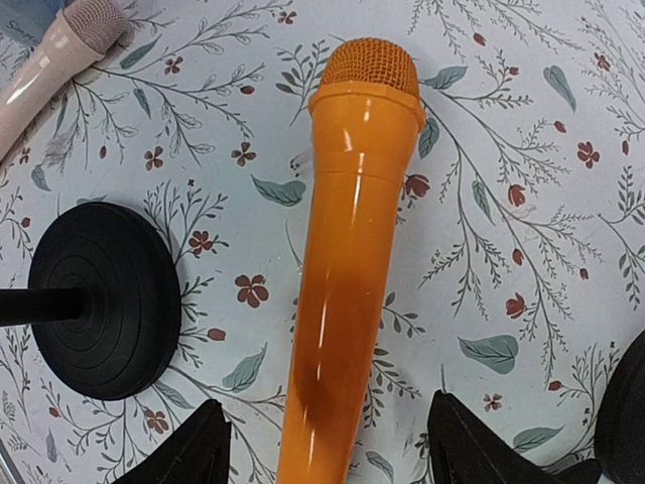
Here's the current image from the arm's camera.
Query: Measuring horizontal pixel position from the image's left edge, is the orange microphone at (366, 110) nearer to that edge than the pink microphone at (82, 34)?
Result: No.
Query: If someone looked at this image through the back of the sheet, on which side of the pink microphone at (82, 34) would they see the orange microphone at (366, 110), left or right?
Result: Left.
